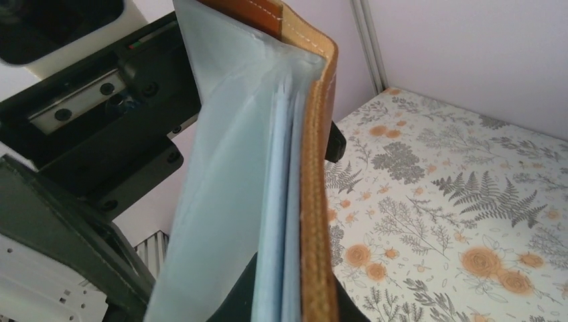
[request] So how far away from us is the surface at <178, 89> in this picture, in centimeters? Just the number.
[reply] 13.9
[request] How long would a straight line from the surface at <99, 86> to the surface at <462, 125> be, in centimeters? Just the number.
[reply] 64.5
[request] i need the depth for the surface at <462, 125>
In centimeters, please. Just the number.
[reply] 58.7
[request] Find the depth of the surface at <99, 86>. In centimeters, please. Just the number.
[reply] 12.1
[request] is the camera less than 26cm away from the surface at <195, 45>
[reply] yes
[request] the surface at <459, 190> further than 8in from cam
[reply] yes
